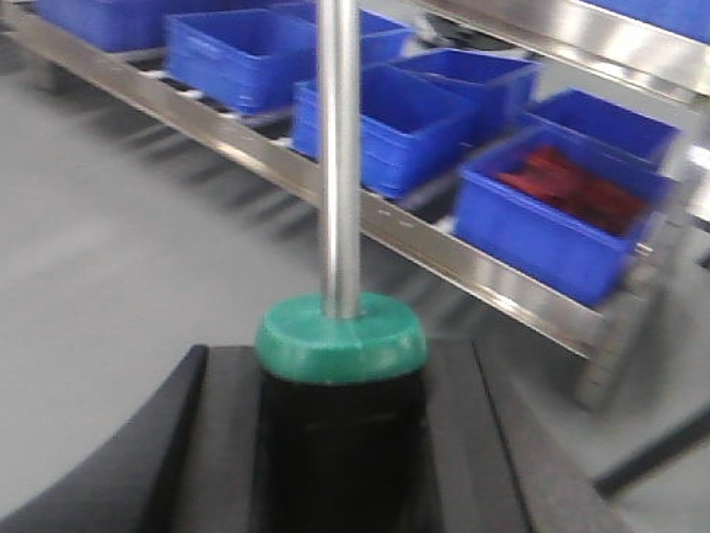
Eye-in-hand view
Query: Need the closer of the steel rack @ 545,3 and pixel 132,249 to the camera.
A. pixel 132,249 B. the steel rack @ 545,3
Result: B.
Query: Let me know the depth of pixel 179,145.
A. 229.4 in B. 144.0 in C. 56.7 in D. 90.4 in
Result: D.
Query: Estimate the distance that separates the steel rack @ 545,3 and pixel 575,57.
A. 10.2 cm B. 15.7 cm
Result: A.
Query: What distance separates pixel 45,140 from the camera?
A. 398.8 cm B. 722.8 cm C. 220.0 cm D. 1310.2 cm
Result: C.
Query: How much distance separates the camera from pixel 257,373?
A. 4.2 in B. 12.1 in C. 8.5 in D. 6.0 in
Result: A.
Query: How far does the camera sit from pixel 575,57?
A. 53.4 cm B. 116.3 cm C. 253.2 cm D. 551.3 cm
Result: B.
